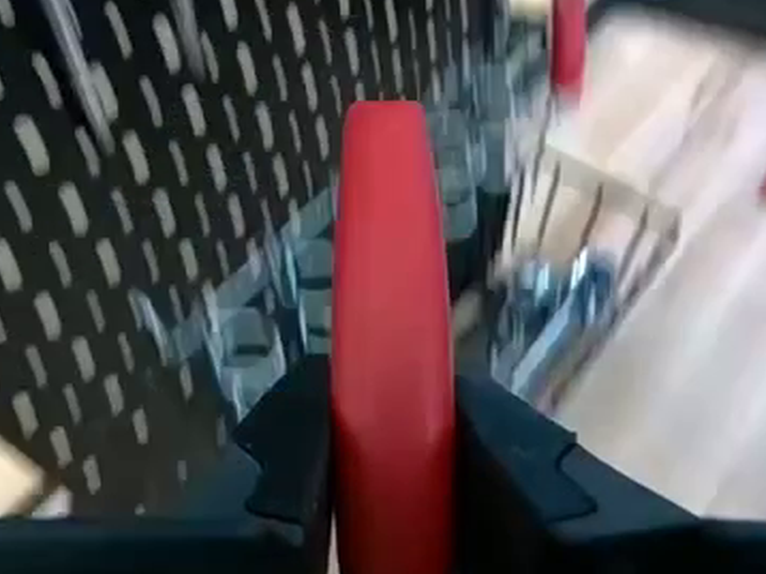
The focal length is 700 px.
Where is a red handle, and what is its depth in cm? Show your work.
Pixel: (394, 341)
Opposite edges: (332, 375), (452, 375)
Size in the image = 452 - 332 = 120 px
True size ≈ 1.4 cm
Depth = focal length * true size / size in the image = 700 * 1.4 / 120 = 8.2 cm
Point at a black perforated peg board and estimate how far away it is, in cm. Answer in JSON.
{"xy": [60, 251], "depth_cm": 21.8}
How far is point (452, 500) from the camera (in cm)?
7.9
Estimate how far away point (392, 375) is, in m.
0.081
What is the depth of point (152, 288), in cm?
25.2
